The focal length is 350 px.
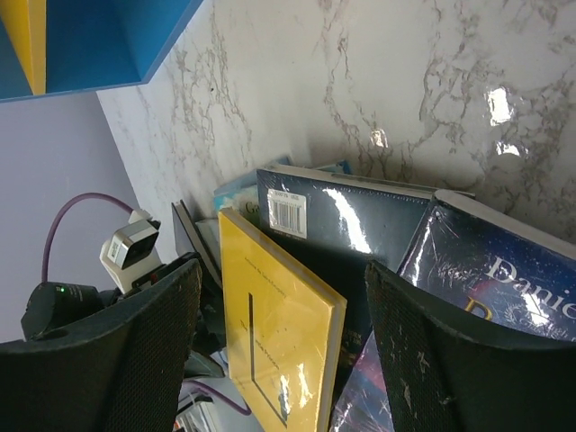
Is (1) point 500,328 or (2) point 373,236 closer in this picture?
(1) point 500,328

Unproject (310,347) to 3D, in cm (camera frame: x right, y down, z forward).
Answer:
(1.6, 8.7, 23.3)

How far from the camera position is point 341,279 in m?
0.24

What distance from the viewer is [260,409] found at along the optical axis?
13.26 inches

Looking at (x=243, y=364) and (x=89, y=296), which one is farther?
(x=89, y=296)

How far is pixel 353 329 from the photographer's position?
0.24 meters

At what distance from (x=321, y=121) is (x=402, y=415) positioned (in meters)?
0.21

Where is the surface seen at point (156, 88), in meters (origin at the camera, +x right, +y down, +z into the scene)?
(-0.183, -0.180, 0.491)

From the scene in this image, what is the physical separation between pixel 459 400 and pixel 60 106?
0.92 m

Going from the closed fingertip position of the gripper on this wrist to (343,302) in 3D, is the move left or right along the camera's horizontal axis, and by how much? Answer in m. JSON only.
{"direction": "right", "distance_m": 0.035}

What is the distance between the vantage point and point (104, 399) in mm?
69

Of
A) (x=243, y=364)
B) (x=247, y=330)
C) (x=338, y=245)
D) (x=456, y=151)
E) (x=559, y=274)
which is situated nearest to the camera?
(x=559, y=274)

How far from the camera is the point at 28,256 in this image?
722 millimetres

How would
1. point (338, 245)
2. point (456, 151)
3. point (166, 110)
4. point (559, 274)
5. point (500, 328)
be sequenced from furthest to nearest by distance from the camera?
1. point (166, 110)
2. point (338, 245)
3. point (456, 151)
4. point (559, 274)
5. point (500, 328)

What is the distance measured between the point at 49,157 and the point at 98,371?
2.778ft

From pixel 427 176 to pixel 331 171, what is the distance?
0.06 m

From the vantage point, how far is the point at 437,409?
0.08 metres

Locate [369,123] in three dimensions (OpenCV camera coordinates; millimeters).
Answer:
(55, -62, 233)

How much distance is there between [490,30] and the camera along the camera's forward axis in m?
0.16

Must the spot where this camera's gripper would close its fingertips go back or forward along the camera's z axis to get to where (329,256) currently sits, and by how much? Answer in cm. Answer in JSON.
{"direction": "forward", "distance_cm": 9.0}

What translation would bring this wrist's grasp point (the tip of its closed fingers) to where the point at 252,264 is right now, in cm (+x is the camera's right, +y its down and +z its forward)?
(-2.4, 1.6, 12.4)

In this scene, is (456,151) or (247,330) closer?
(456,151)

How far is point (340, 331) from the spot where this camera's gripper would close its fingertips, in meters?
0.09

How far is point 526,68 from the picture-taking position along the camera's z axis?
15.6 centimetres

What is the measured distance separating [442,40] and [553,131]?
0.07 meters

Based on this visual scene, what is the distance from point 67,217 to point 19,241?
98mm

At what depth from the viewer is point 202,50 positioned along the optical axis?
36.3 centimetres
